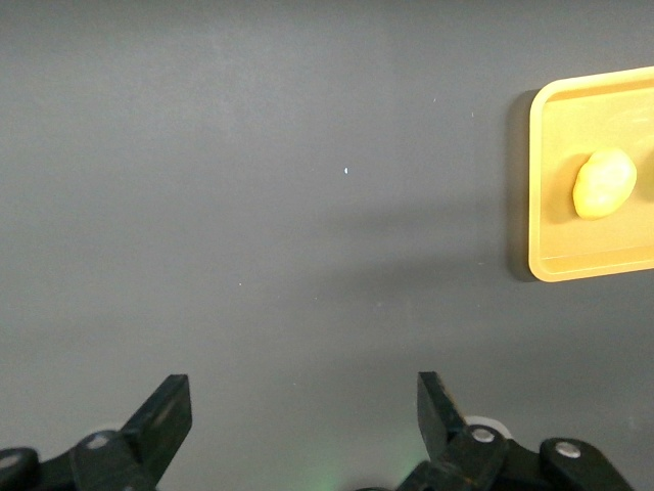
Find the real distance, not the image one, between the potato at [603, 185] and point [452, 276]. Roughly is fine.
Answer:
22 cm.
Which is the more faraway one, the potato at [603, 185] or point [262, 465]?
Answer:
Point [262, 465].
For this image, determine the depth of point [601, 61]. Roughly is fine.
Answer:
49 cm.
